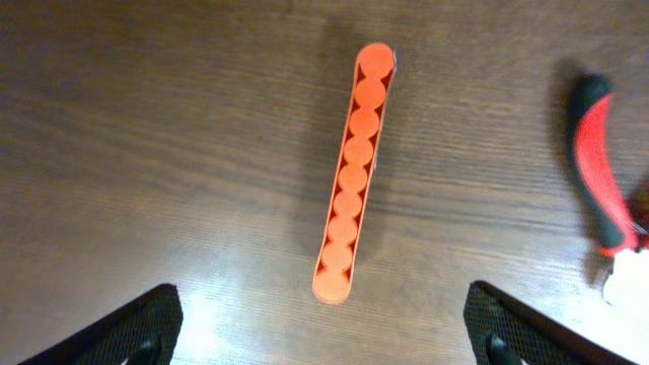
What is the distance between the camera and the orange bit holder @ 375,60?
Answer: It's roughly 13.6 centimetres from the lens.
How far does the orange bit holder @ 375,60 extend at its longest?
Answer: I'd put the orange bit holder @ 375,60 at 12.2 centimetres.
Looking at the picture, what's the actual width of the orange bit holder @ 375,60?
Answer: Probably around 1.5 centimetres.
